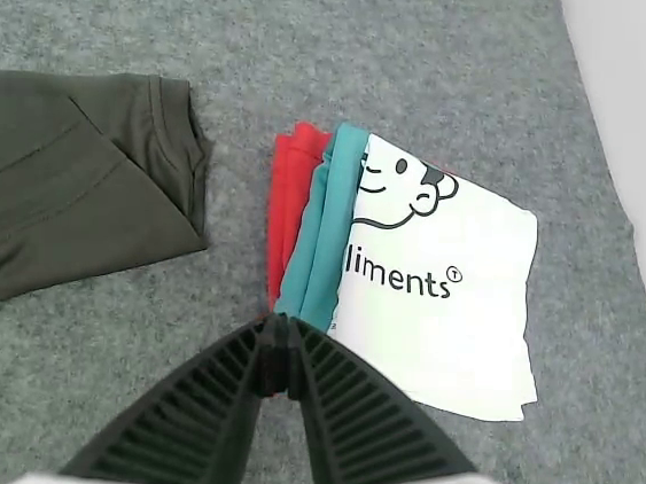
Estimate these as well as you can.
does the point at <60, 342> sit further than 5.1 inches away from the lens
Yes.
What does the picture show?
It shows a black gripper above several folded pieces of coloured fabric on a grey surface.
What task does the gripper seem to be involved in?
It seems to be handling or arranging folded fabric items, perhaps clothes.
Say which is more distant from the camera: the white printed shirt at <446, 302> or the point at <635, 130>. Tell me briefly.
The point at <635, 130> lies farther out.
The teal shirt at <326, 213> and the point at <551, 296>: which of them is farther from the lens? Tell me briefly.
I think the point at <551, 296>.
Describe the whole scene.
A black gripper reaches in from the bottom over a grey, felt-like surface. Near the middle, folded red, teal and white fabrics lie against one another, the white one printed with a cartoon face and lettering. A dark olive-grey folded fabric lies on the left.
